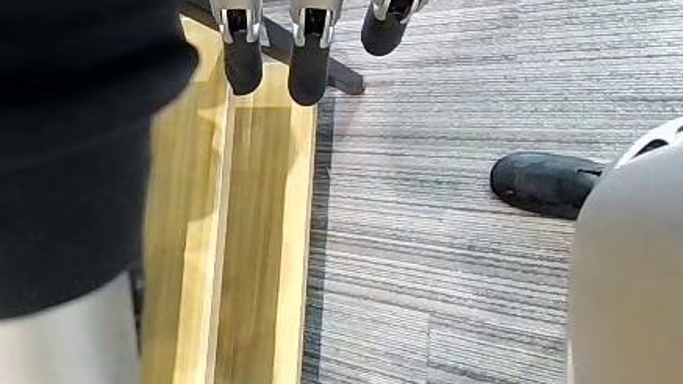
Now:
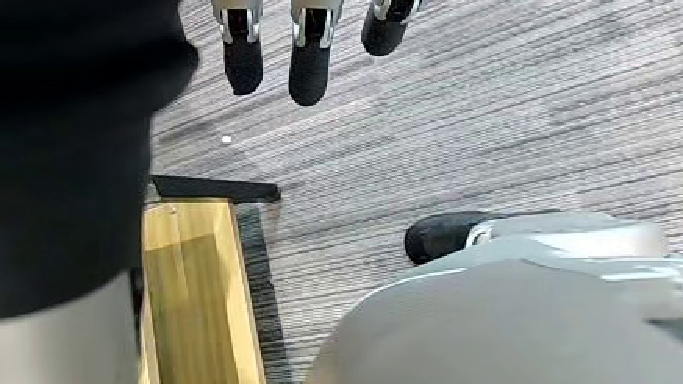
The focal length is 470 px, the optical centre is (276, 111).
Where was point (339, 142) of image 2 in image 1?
[449, 49]
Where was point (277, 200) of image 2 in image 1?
[359, 94]
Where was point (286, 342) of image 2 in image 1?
[329, 234]
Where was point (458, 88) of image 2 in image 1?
[614, 22]
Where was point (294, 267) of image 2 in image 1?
[357, 166]
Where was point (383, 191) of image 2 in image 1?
[483, 113]
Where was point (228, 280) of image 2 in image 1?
[295, 158]
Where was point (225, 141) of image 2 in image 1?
hidden
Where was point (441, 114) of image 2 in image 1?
[582, 47]
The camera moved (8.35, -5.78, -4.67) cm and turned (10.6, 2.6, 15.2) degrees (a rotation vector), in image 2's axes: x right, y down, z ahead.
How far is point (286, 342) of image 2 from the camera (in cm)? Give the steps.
Same point in image 1: (329, 234)
Lens distortion: small
With the camera's turn undone = (329, 234) rotated by (-10.6, -2.6, -15.2) degrees = (355, 314)
Shift in x = 355 − 286 = 69 px
Pixels from centre = 355 − 276 = 79 px
Depth = (focal length × move right − pixels from centre × move ahead) / shift = (470 × 8.35 − 79 × (-4.67)) / 69 = (3924.5 − (-368.93)) / 69 = 4293.43 / 69 = 62.2 cm
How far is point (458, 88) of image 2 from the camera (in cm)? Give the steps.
Same point in image 1: (614, 22)
Lens distortion: small
With the camera's turn undone = (614, 22) rotated by (-10.6, -2.6, -15.2) degrees = (551, 33)
Shift in x = 551 − 458 = 93 px
Pixels from centre = 551 − 276 = 275 px
Depth = (focal length × move right − pixels from centre × move ahead) / shift = (470 × 8.35 − 275 × (-4.67)) / 93 = (3924.5 − (-1284.25)) / 93 = 5208.75 / 93 = 56.0 cm
